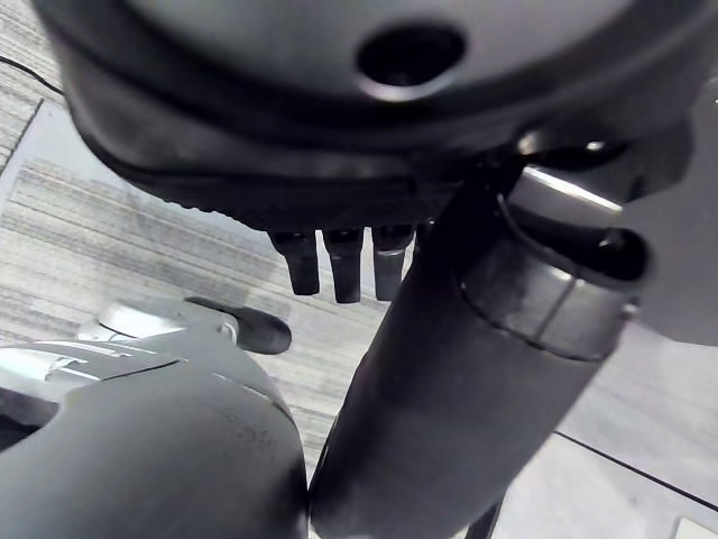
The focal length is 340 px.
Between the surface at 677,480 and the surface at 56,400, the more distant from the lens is the surface at 677,480.
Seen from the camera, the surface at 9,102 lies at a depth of four hundred seventy-seven millimetres.
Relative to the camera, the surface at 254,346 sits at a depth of five hundred fifteen millimetres.
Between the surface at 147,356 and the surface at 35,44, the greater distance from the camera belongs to the surface at 35,44.
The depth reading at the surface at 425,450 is sixty-four millimetres.
